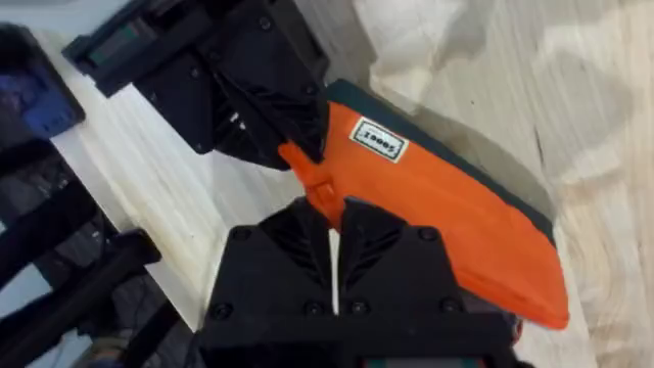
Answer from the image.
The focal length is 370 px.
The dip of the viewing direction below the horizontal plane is 57°.
